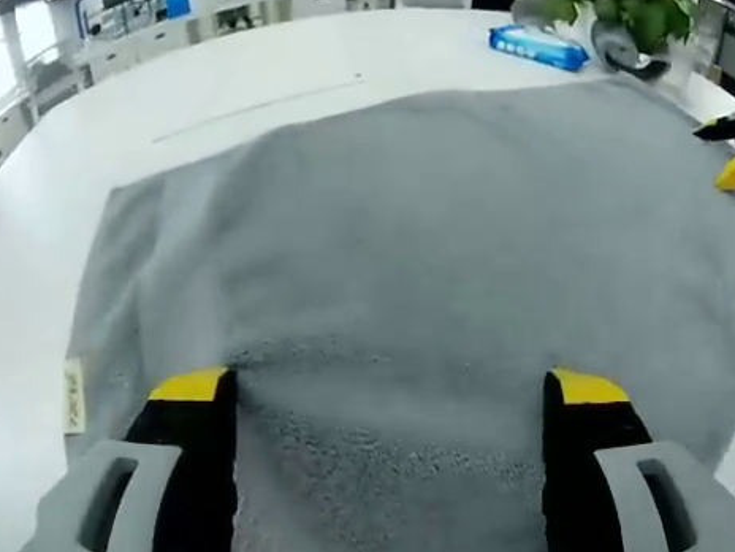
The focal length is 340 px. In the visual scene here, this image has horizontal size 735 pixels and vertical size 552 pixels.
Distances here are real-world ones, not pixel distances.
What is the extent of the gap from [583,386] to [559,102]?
27.0 cm

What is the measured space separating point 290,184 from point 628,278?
19.2cm

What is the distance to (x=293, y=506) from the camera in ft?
0.303

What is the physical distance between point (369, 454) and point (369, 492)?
0.046ft

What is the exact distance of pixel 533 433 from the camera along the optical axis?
10.0 centimetres

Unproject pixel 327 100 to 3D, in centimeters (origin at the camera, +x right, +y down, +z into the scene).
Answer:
(-4.0, -16.6, 28.8)

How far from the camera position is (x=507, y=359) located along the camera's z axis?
11.8 centimetres

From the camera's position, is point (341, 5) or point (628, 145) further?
point (341, 5)

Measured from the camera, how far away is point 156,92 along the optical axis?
37.9 cm

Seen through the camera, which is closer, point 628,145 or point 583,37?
point 628,145

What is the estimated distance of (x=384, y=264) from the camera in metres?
0.148

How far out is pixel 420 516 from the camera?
90mm

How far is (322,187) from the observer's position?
18.1 centimetres

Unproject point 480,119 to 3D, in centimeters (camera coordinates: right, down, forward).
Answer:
(8.2, -11.1, 21.4)

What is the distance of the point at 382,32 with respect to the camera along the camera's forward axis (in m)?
0.502

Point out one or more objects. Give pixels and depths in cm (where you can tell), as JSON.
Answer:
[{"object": "small white label", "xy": [73, 395]}, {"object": "large grey towel", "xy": [433, 233], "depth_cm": 15.5}, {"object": "white table", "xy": [5, 281]}]

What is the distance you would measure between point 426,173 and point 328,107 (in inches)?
6.11

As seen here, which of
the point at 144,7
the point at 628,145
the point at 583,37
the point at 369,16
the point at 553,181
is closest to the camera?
the point at 553,181
